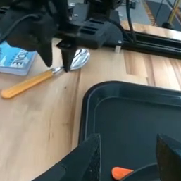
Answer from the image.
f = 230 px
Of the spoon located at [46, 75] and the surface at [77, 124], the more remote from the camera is the spoon located at [46, 75].
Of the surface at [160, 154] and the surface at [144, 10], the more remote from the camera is the surface at [144, 10].
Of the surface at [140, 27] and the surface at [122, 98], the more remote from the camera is the surface at [140, 27].
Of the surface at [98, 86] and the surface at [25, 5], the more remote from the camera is the surface at [98, 86].
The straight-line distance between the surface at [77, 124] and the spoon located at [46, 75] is 118 millimetres.
